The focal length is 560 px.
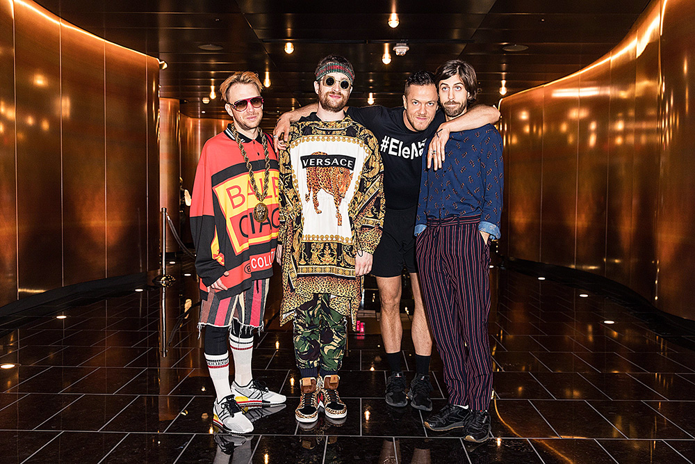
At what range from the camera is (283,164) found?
9.48ft

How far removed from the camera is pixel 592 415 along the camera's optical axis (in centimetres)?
312

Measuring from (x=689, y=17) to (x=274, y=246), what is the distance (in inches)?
184

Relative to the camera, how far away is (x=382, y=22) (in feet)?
21.8

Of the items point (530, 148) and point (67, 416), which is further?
point (530, 148)

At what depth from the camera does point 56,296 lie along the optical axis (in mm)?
6727

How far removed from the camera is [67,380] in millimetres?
3674

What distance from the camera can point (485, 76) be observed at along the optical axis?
9.55 meters

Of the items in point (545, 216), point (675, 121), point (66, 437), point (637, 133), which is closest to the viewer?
point (66, 437)

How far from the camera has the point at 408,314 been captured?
5.90 metres

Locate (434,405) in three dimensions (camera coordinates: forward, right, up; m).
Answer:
(3.26, 0.50, -1.00)

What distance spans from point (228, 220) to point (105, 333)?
9.23 feet

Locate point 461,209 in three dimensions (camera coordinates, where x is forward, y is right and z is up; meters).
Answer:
(2.78, 0.56, 0.11)

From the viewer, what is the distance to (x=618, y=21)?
21.6 feet

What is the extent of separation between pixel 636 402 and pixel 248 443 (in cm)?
228

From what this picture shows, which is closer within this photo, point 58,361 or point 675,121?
point 58,361

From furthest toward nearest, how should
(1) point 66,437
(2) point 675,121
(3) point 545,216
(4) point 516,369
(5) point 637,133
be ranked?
(3) point 545,216 → (5) point 637,133 → (2) point 675,121 → (4) point 516,369 → (1) point 66,437

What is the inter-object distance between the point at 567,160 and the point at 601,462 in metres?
7.76

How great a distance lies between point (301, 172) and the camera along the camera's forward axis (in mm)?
2857

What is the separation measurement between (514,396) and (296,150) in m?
1.99

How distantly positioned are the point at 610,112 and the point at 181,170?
11.0m

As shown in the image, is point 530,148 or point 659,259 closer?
point 659,259

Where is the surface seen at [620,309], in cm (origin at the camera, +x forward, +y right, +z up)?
(634, 307, -88)
